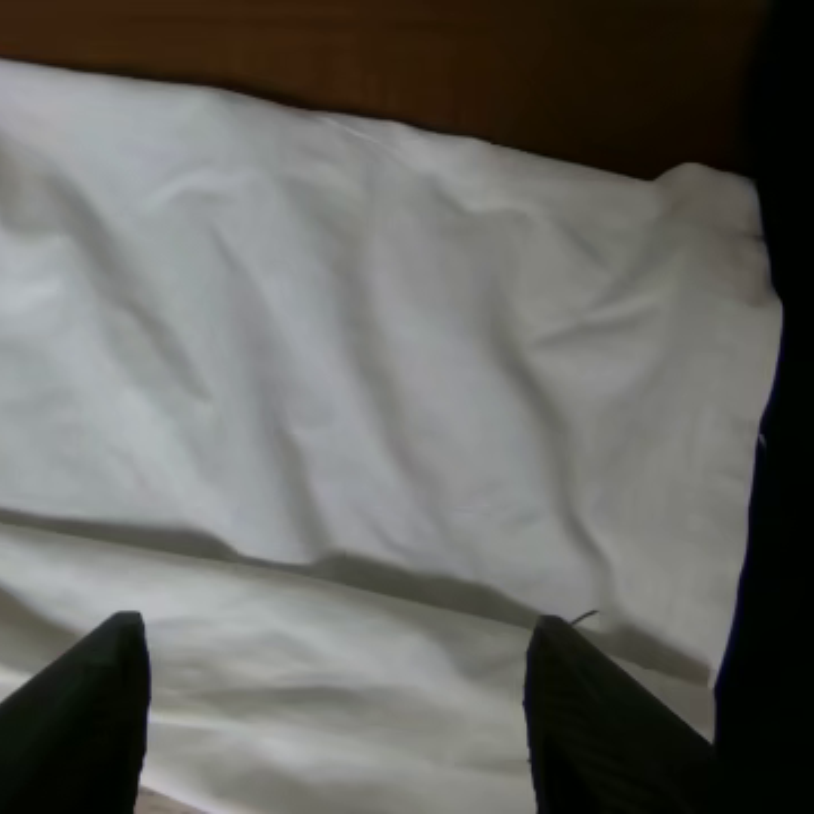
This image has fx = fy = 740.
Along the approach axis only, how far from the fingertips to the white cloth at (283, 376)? Still 7.4 in.
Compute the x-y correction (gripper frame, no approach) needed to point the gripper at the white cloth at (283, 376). It's 0.9 in to the left and 1.4 in down.
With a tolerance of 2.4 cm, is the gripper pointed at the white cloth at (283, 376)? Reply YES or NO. NO.
